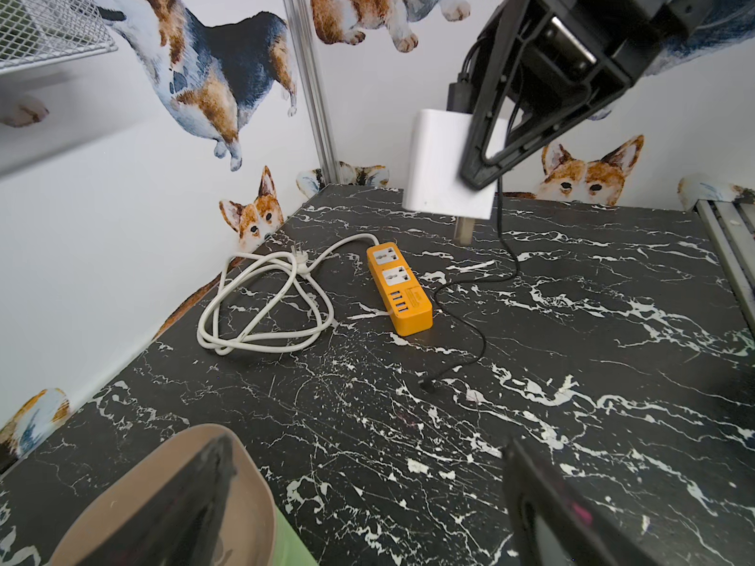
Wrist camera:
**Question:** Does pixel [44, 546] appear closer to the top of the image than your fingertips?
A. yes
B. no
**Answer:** B.

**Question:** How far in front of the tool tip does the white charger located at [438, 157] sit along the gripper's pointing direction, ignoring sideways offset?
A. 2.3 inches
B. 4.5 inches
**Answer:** B.

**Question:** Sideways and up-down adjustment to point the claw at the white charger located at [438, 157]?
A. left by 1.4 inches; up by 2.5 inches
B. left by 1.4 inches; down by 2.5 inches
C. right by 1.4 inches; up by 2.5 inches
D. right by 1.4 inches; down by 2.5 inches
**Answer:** C.

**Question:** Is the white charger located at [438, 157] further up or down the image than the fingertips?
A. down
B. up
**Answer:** B.

